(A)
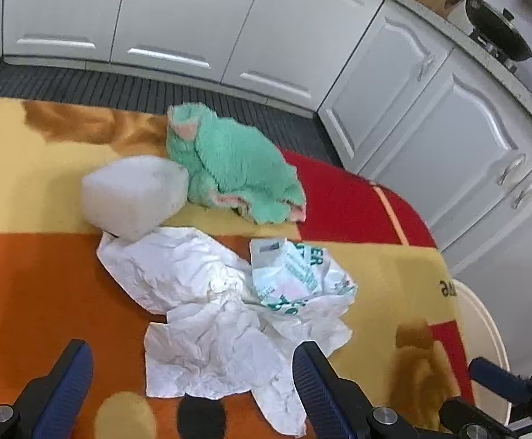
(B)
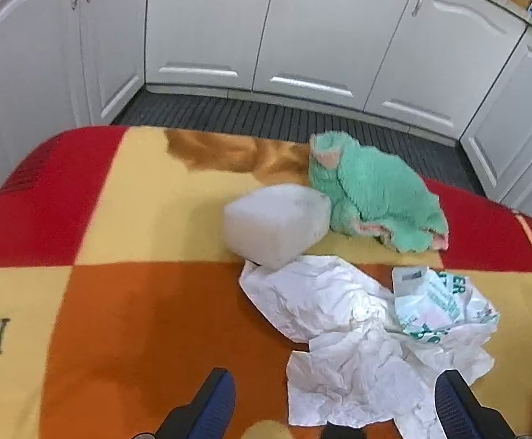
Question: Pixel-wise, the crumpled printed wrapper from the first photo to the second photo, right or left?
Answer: Right

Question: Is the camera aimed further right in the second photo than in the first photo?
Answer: No

